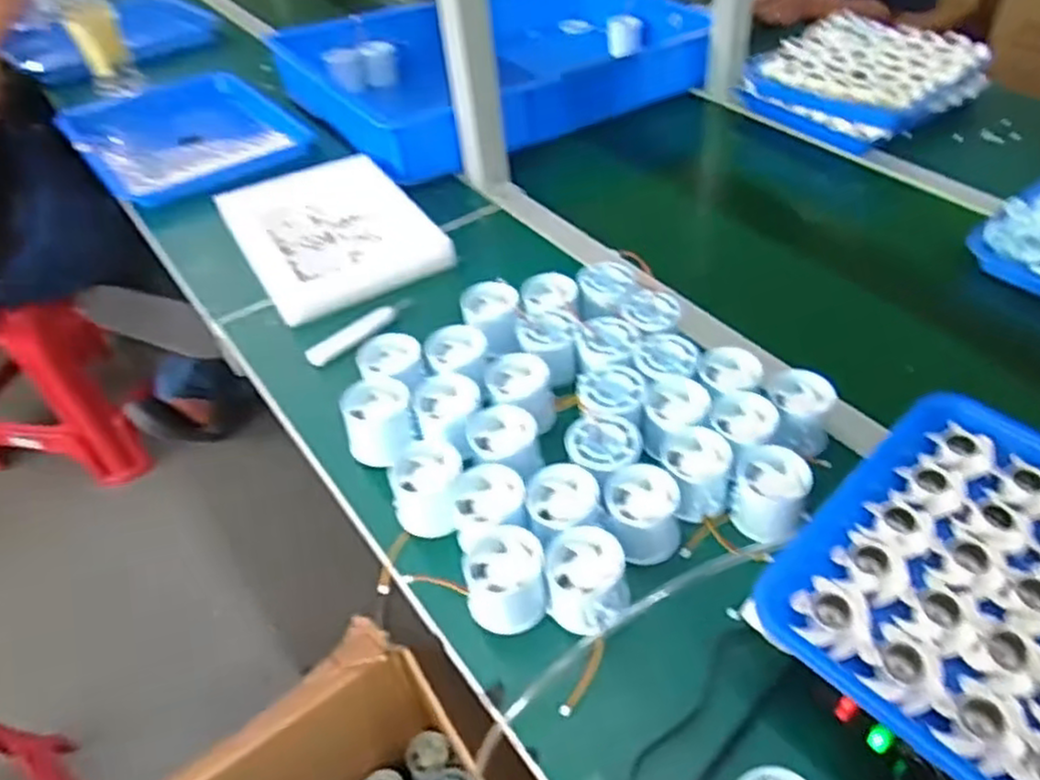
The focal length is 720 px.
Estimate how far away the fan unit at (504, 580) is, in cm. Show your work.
Opposite edges: (504, 524), (504, 636)
Real size ≈ 7.7 cm
Size in pixels = 636 - 524 = 112 px
Depth = focal length × real size / size in pixels = 720 × 7.7 / 112 = 49.5 cm
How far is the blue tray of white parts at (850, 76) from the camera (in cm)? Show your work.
Opposite edges: (750, 59), (972, 100)
Real size ≈ 34.7 cm
Size in pixels = √((972 - 750)² + (100 - 59)²) = 226 px
Depth = focal length × real size / size in pixels = 720 × 34.7 / 226 = 110.5 cm
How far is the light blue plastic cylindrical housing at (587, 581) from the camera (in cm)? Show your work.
Opposite edges: (585, 525), (585, 637)
Real size ≈ 7.7 cm
Size in pixels = 637 - 525 = 112 px
Depth = focal length × real size / size in pixels = 720 × 7.7 / 112 = 49.5 cm
